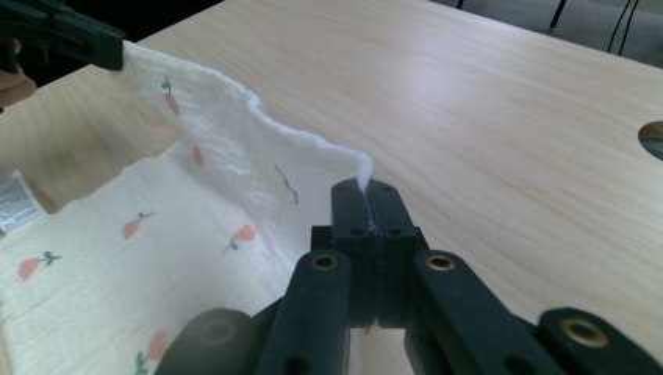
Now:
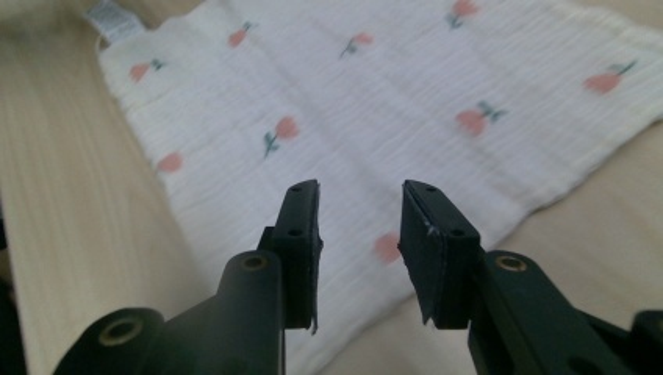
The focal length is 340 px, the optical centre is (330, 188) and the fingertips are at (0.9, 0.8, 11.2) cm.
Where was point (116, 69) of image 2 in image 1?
[5, 267]
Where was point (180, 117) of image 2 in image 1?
[59, 328]
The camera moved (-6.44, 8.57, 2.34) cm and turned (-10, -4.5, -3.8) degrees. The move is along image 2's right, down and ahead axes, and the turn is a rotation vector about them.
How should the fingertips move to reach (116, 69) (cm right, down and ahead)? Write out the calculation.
In image 1: (5, 267)
Lens distortion: small
With the camera's turn undone = (5, 267) rotated by (10, 4.5, 3.8) degrees = (56, 184)
Parallax in y = 184 - 69 = 115 px
Pixels from centre = 184 - 188 = -4 px
Depth = (focal length * move down - pixels from centre * move ahead) / parallax = (340 * 8.57 - (-4) * 2.34) / 115 = (2913.8 - (-9.36)) / 115 = 2923.16 / 115 = 25.4 cm
Right of the camera: about -16.1 cm
Down from the camera: about -9.0 cm
Offset = (right, down, depth) - fingertips = (-16.1, -9.0, 25.4) - (0.9, 0.8, 11.2) = (-17.0, -9.8, 14.2) cm
Is that point where the fingertips would close? no
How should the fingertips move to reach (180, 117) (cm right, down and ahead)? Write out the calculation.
In image 1: (59, 328)
Lens distortion: small
With the camera's turn undone = (59, 328) rotated by (10, 4.5, 3.8) degrees = (106, 242)
Parallax in y = 242 - 117 = 125 px
Pixels from centre = 242 - 188 = 54 px
Depth = (focal length * move down - pixels from centre * move ahead) / parallax = (340 * 8.57 - 54 * 2.34) / 125 = (2913.8 - 126.36) / 125 = 2787.44 / 125 = 22.3 cm
Right of the camera = (x - centre x) * depth / focal length = (180 - 330) * 22.3 / 340 = -9.8 cm
Down from the camera = (y - centre y) * depth / focal length = (117 - 188) * 22.3 / 340 = -4.7 cm
Offset = (right, down, depth) - fingertips = (-9.8, -4.7, 22.3) - (0.9, 0.8, 11.2) = (-10.7, -5.5, 11.1) cm
Is that point where the fingertips would close? no
